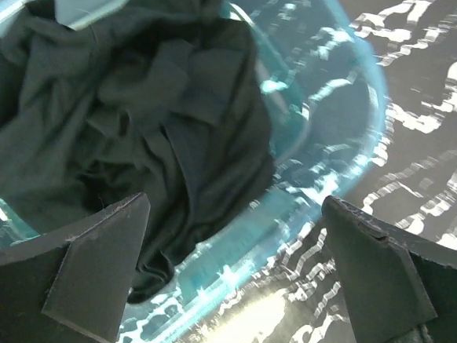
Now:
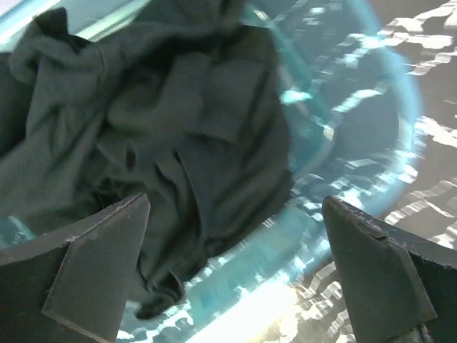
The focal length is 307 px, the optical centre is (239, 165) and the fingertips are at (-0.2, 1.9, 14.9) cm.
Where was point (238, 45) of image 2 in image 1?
[217, 37]
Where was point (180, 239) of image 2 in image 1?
[169, 217]
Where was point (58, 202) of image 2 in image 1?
[50, 179]
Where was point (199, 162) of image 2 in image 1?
[186, 142]
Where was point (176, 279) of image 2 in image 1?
[165, 258]
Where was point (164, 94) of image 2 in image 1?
[151, 74]
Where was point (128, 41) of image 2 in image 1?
[117, 21]
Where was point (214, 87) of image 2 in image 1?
[197, 71]
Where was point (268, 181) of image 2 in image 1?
[251, 165]
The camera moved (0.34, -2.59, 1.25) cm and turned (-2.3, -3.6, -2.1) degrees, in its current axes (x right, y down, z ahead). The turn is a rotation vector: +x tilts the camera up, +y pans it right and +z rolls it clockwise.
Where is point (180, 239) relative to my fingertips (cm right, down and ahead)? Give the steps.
Match in image 1: (169, 217)
Lens distortion: small
Without the rotation = (169, 217) rotated by (2.3, 3.6, 2.1) degrees = (188, 202)
Parallax in y = 202 - 239 = -37 px
Pixels from centre = 202 - 165 = 37 px
Depth = (focal length * move down - pixels from centre * move ahead) / parallax = (307 * (-2.59) - 37 * 1.25) / (-37) = (-795.13 - 46.25) / (-37) = -841.38 / (-37) = 22.7 cm
Right of the camera = (x - centre x) * depth / focal length = (180 - 239) * 22.7 / 307 = -4.4 cm
Down from the camera = (y - centre y) * depth / focal length = (239 - 165) * 22.7 / 307 = 5.5 cm
Offset = (right, down, depth) - fingertips = (-4.4, 5.5, 22.7) - (-0.2, 1.9, 14.9) = (-4.2, 3.6, 7.8) cm
Is that point where the fingertips would close? no
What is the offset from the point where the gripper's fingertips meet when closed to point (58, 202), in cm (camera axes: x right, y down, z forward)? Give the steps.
Match in image 1: (50, 179)
Lens distortion: small
Without the rotation = (50, 179) rotated by (2.3, 3.6, 2.1) degrees = (76, 160)
Parallax in y = 160 - 202 = -42 px
Pixels from centre = 160 - 165 = -5 px
Depth = (focal length * move down - pixels from centre * move ahead) / parallax = (307 * (-2.59) - (-5) * 1.25) / (-42) = (-795.13 - (-6.25)) / (-42) = -788.88 / (-42) = 18.8 cm
Right of the camera = (x - centre x) * depth / focal length = (58 - 239) * 18.8 / 307 = -11.1 cm
Down from the camera = (y - centre y) * depth / focal length = (202 - 165) * 18.8 / 307 = 2.3 cm
Offset = (right, down, depth) - fingertips = (-11.1, 2.3, 18.8) - (-0.2, 1.9, 14.9) = (-10.9, 0.4, 3.9) cm
Is that point where the fingertips would close? no
